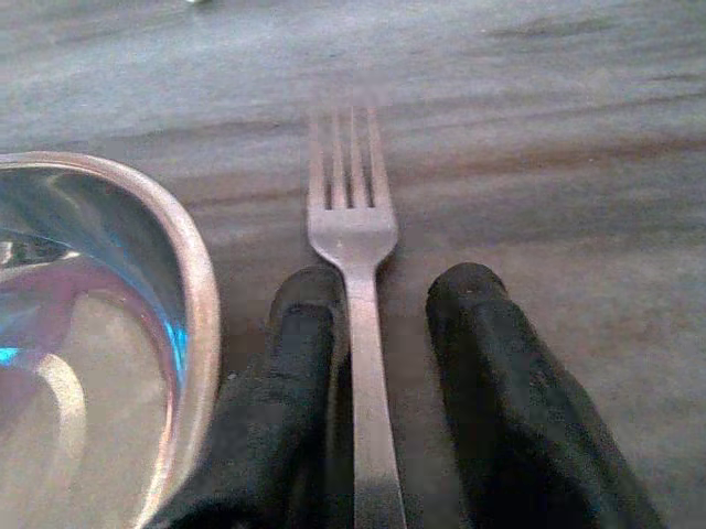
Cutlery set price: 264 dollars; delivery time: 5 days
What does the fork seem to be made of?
Shiny metal
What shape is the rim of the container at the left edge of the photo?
Its rim is curved, like part of a circle.
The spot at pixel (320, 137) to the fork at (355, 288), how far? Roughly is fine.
around 6 centimetres
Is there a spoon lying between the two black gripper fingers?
No, there is no spoon between the gripper fingers.
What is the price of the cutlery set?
264 dollars
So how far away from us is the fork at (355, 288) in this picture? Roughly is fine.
around 11 centimetres
